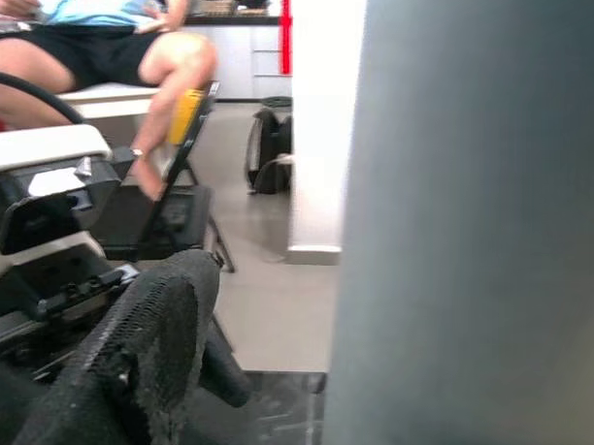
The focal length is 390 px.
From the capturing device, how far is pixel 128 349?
59 mm

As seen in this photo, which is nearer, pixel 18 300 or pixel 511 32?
pixel 511 32

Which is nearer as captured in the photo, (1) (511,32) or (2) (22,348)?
(1) (511,32)

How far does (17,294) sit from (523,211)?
0.18 meters

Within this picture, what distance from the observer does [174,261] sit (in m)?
0.09

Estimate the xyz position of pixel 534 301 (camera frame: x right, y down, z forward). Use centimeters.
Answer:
(2.3, 0.8, 3.7)

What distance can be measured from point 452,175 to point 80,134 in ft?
0.49

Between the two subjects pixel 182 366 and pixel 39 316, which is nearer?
pixel 182 366

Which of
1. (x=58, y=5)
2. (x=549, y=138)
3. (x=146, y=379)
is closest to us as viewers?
(x=549, y=138)

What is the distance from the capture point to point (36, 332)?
0.504 feet

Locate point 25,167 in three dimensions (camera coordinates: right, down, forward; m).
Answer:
(-0.097, -0.020, 0.136)

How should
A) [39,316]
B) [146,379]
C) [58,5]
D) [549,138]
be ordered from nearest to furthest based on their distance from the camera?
[549,138]
[146,379]
[39,316]
[58,5]

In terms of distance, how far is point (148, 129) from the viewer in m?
1.01

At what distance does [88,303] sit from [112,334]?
118mm

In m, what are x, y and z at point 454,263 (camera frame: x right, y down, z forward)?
(0.016, 0.004, 0.039)

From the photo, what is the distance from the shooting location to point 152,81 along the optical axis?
102.5cm

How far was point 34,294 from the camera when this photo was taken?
0.15 m

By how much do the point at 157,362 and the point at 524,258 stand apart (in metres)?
0.06

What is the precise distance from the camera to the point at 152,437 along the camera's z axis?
0.06 meters

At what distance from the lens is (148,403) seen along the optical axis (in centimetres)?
6.0

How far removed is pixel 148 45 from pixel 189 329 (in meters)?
1.11

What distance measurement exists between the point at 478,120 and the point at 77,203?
0.15 m

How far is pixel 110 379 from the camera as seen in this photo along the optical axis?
0.06 metres
